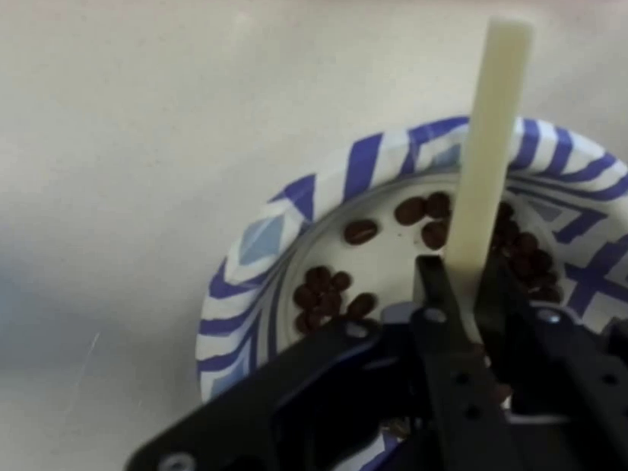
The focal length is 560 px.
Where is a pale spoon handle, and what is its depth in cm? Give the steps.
Location: (488, 141)
Endpoints: (460, 174), (504, 182)
Size in the image = √((504 - 460)² + (182 - 174)²) = 45 px
True size ≈ 1.1 cm
Distance from the camera = focal length · true size / size in the image = 560 · 1.1 / 45 = 13.7 cm
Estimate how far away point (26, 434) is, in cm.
20.1
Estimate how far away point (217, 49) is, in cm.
15.2
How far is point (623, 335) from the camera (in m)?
0.119
